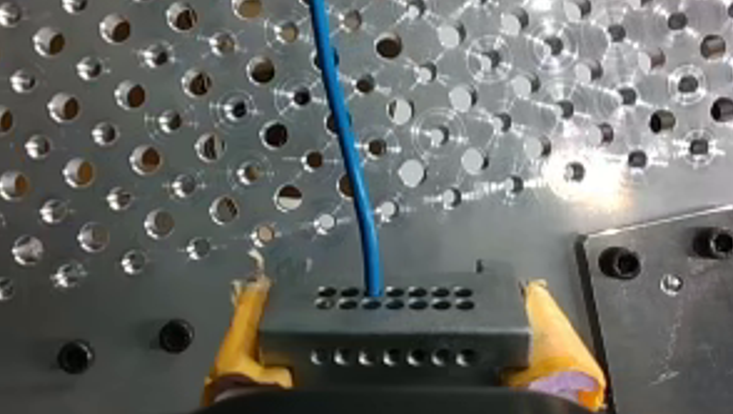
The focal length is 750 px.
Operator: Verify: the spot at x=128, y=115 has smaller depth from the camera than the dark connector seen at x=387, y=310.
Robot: No.
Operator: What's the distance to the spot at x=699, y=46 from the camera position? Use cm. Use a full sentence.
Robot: The z-distance from the camera to the spot at x=699, y=46 is 23.6 centimeters.
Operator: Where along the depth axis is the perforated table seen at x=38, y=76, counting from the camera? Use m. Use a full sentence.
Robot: The range from the camera to the perforated table seen at x=38, y=76 is 0.229 meters.
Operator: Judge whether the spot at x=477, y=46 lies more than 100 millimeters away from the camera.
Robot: Yes.
